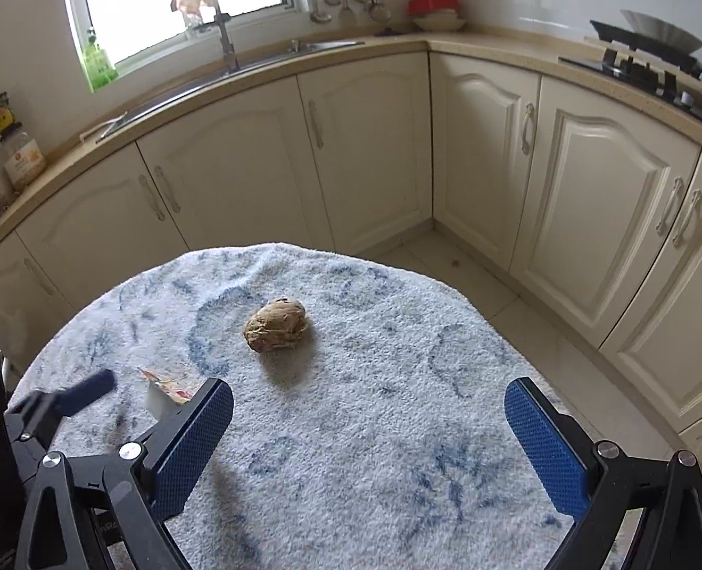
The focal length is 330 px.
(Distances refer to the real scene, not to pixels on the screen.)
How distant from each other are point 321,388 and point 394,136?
3.083 feet

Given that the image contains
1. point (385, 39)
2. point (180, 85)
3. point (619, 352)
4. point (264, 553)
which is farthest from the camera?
point (180, 85)

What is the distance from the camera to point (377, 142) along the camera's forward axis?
3.073 ft

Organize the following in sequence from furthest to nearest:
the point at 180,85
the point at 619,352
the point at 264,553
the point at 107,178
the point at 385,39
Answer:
the point at 180,85, the point at 385,39, the point at 619,352, the point at 107,178, the point at 264,553

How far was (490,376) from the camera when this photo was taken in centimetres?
17.4

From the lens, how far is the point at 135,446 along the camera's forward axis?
75mm

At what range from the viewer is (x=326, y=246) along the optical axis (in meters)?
1.10

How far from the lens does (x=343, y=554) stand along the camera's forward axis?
0.12m

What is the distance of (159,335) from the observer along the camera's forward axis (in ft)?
0.78

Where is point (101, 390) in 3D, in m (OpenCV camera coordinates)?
(-0.209, 0.087, 0.205)

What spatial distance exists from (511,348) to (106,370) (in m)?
0.32

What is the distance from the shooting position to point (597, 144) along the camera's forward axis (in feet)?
1.70

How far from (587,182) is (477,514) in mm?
770

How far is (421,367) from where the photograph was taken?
18.7 centimetres

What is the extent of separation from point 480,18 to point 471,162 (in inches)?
34.17

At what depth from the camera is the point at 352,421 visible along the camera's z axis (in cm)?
17.1

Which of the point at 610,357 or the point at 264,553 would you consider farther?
the point at 610,357

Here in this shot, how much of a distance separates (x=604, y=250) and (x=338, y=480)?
2.694ft

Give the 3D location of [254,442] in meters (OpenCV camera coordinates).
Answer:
(-0.057, 0.091, 0.169)

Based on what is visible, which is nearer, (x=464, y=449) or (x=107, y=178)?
(x=464, y=449)

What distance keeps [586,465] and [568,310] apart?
38.45 inches

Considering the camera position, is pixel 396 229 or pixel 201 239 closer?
pixel 201 239

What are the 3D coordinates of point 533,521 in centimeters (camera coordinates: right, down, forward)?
(8.9, 11.9, 11.2)
